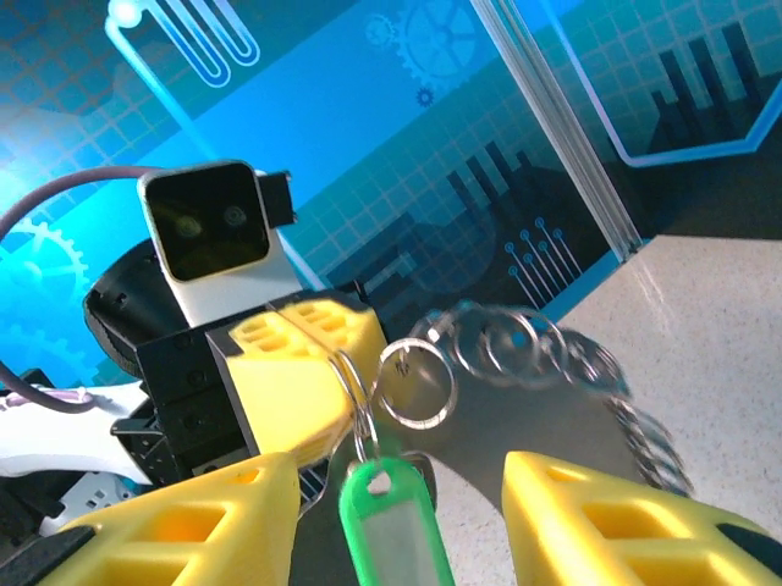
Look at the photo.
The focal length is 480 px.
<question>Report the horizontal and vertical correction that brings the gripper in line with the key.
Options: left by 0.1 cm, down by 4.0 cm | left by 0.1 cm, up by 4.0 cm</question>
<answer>left by 0.1 cm, down by 4.0 cm</answer>
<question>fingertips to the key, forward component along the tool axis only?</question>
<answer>1.8 cm</answer>
